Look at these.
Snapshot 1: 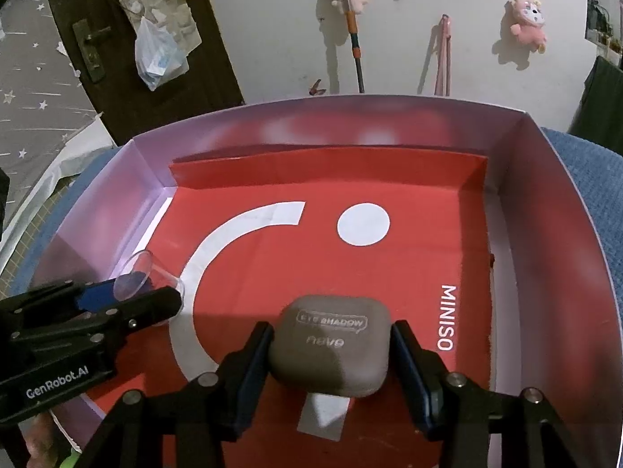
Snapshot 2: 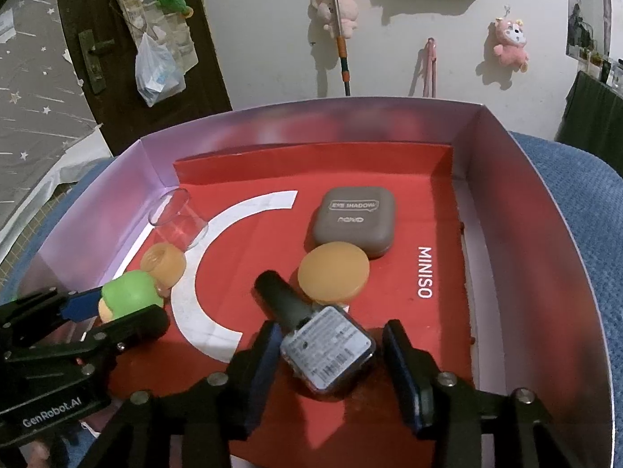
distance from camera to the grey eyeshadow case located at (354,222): 157 mm
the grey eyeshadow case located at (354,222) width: 49 mm
